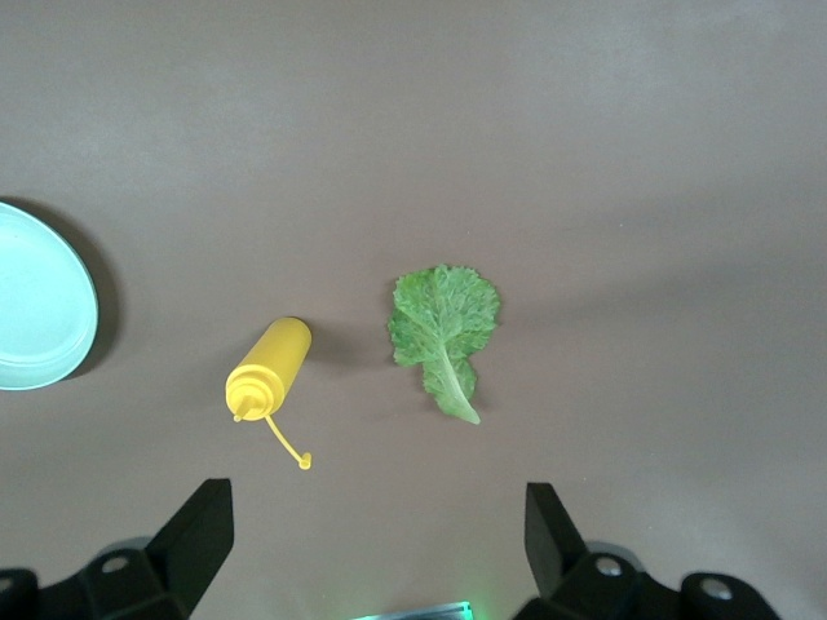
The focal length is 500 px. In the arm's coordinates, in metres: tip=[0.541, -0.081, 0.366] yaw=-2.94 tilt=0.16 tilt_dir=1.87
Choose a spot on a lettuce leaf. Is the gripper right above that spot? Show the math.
Lettuce leaf: at (443, 323)
Going straight down, the gripper lands at: (396, 274)
Offset right in the image ~ 0.048 m
Offset up in the image ~ -0.050 m
Image right, in the arm's axes = (cos(yaw), sin(yaw)) = (cos(-2.94), sin(-2.94)) = (-0.980, -0.200)
Image up, in the arm's axes = (-sin(yaw), cos(yaw)) = (0.200, -0.980)
Move = offset right * image right + offset up * image up = 0.048 * (-0.980, -0.200) + (-0.050) * (0.200, -0.980) = (-0.057, 0.039) m
Target = tip + move = (0.541, -0.081) + (-0.057, 0.039) = (0.484, -0.042) m
Distance to move = sqrt((-0.057)**2 + 0.039**2) = 0.069 m
Lined up (within 0.02 m)? 0.069 >= 0.02, so no
